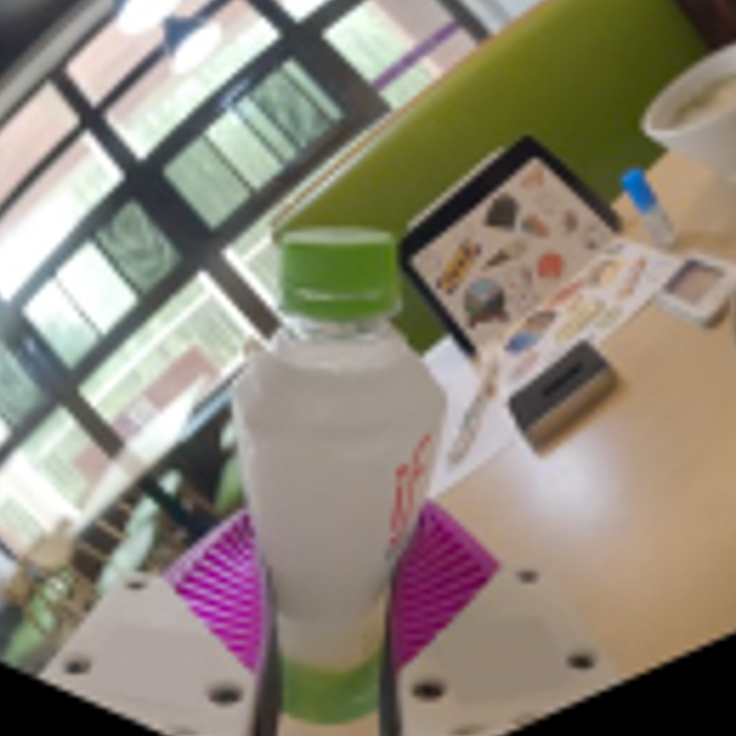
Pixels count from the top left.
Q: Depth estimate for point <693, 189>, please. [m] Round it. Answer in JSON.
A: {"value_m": 0.4}
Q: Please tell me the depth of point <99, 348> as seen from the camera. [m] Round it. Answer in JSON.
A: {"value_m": 2.9}
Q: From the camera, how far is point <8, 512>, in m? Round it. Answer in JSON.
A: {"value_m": 2.9}
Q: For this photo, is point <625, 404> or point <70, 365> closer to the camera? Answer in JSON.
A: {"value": "point <625, 404>"}
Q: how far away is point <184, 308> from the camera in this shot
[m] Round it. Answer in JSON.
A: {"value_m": 3.0}
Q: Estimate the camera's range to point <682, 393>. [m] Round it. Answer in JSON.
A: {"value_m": 0.3}
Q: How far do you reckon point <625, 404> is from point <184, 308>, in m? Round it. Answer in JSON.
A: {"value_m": 3.1}
